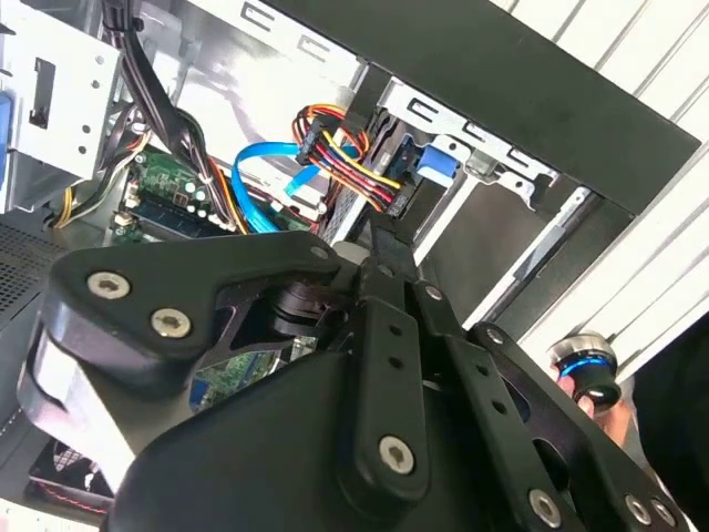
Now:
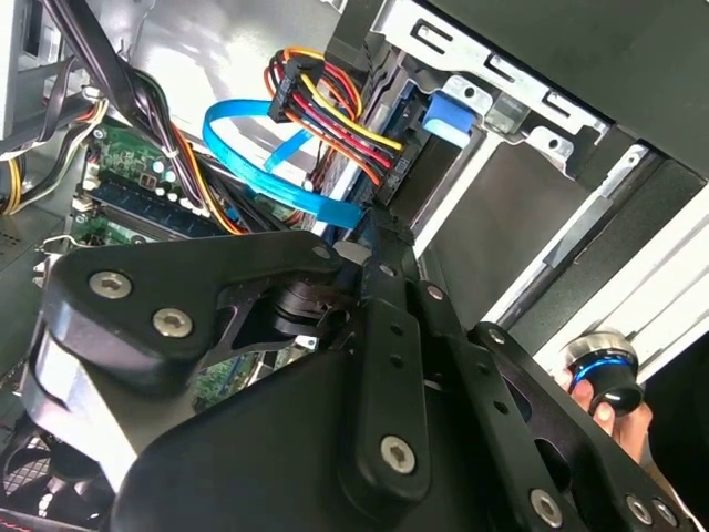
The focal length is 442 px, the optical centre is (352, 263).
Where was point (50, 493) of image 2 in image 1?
[91, 473]
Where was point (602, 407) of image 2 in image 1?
[582, 401]
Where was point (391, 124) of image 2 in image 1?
[391, 167]
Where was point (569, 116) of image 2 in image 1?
[528, 167]
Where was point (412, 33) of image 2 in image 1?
[408, 108]
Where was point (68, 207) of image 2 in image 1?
[108, 221]
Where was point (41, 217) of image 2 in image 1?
[85, 230]
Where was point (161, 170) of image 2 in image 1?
[192, 190]
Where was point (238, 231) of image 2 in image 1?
hidden
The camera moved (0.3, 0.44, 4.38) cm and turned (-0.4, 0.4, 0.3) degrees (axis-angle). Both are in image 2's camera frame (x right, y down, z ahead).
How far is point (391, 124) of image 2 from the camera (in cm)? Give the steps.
In image 1: (391, 167)
Lens distortion: small
Without the rotation = (391, 167) rotated by (0.4, -0.4, -0.3) degrees = (387, 164)
Disparity in y = 164 - 124 = 40 px
Pixels from centre = 164 - 263 = -99 px
Depth = (focal length × move down - pixels from centre × move ahead) / disparity = (442 × 0.44 - (-99) × 4.38) / 40 = (194.48 - (-433.62)) / 40 = 628.1 / 40 = 15.7 cm
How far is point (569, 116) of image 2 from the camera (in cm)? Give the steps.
In image 1: (528, 167)
Lens distortion: small
Without the rotation = (528, 167) rotated by (0.4, -0.4, -0.3) degrees = (524, 163)
Disparity in y = 163 - 116 = 47 px
Pixels from centre = 163 - 263 = -100 px
Depth = (focal length × move down - pixels from centre × move ahead) / disparity = (442 × 0.44 - (-100) × 4.38) / 47 = (194.48 - (-438)) / 47 = 632.48 / 47 = 13.5 cm
